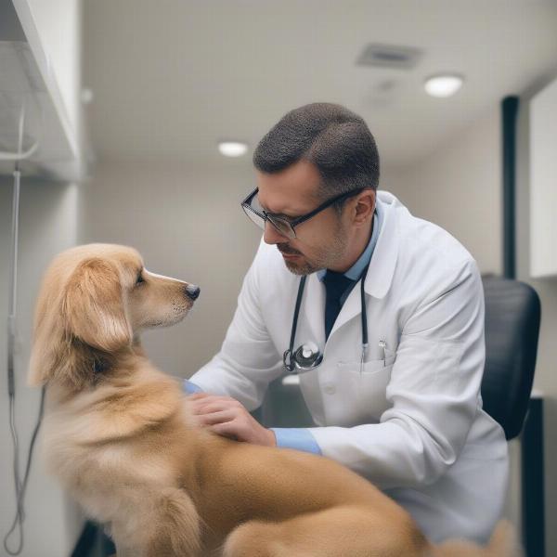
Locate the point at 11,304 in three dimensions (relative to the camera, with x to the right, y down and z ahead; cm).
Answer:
(-44, 4, 88)

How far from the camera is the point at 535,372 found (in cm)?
105

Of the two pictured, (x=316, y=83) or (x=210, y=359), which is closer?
(x=210, y=359)

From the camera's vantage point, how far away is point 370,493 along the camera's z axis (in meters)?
0.76

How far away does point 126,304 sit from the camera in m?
0.77

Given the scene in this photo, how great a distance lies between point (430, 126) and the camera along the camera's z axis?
1146mm

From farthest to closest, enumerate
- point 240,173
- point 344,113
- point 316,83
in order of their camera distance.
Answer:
point 316,83
point 240,173
point 344,113

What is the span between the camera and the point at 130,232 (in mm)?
946

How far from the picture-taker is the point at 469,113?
1206 millimetres

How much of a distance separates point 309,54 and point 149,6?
0.35 metres

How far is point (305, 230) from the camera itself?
0.87 metres

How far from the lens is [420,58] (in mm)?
1239

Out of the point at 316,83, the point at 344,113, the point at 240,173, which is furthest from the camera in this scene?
the point at 316,83

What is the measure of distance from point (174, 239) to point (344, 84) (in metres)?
0.55

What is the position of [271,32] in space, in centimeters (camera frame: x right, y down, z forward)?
(-2, -54, 118)

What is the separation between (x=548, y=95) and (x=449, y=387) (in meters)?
0.79

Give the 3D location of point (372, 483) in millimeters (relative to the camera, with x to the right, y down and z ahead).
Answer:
(142, 308, 802)

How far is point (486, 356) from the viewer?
1006 millimetres

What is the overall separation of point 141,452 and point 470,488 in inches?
22.6

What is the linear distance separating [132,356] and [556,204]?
1032 mm

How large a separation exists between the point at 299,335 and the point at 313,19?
0.73 m

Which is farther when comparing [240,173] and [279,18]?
[279,18]
